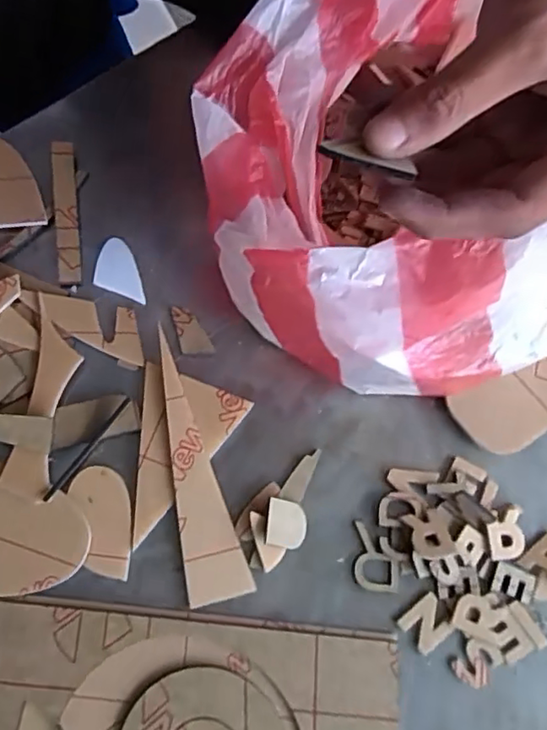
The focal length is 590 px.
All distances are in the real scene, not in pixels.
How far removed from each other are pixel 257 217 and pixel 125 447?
6.43 inches

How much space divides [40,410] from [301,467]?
171mm

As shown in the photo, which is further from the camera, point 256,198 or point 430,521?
point 430,521

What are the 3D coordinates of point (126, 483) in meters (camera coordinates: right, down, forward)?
(-0.095, 0.075, 0.364)

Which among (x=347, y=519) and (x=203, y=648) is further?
(x=347, y=519)

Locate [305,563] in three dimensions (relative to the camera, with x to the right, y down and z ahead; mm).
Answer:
(17, 122, 372)

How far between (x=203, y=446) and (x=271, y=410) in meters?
0.05

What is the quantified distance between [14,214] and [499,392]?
34.8 cm

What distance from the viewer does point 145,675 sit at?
33.6 cm

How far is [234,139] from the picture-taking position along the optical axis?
0.36 metres

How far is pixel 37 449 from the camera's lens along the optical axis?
1.161 feet

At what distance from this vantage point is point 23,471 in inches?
13.82

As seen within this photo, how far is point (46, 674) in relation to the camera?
1.062ft

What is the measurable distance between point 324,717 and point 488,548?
0.14 metres

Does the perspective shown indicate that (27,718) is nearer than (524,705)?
Yes

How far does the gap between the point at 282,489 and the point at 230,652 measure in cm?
10.1

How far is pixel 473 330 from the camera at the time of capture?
342 mm

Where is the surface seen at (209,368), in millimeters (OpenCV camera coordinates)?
(-46, 3, 396)

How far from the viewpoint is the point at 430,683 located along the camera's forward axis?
37.0 cm

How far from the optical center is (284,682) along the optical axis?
0.35 metres

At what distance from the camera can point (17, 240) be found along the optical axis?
15.46 inches
